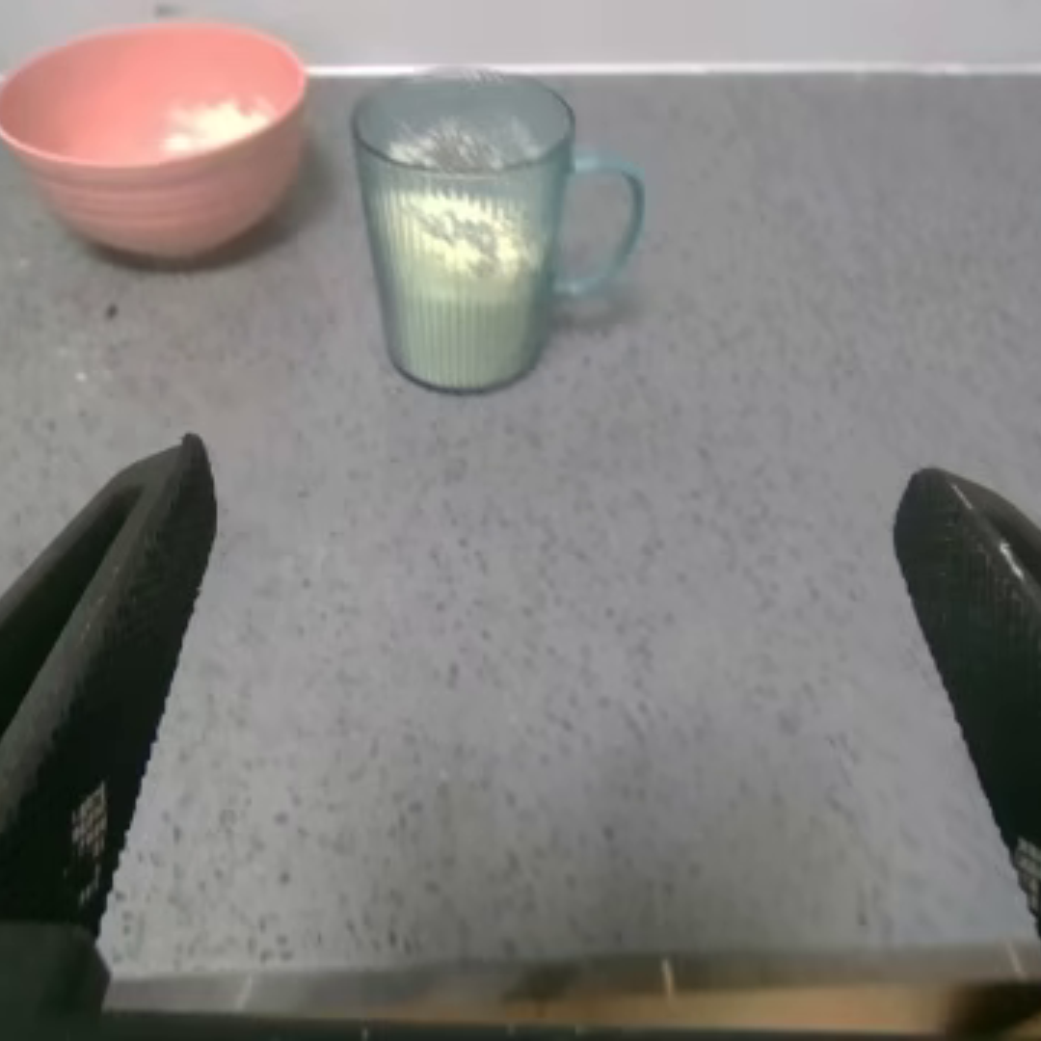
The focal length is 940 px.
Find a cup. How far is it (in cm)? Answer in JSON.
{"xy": [467, 224], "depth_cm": 34.8}
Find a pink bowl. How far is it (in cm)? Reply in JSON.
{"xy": [151, 131], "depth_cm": 50.7}
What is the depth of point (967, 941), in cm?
26.4
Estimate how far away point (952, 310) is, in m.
0.454
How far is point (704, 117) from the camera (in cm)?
58.1
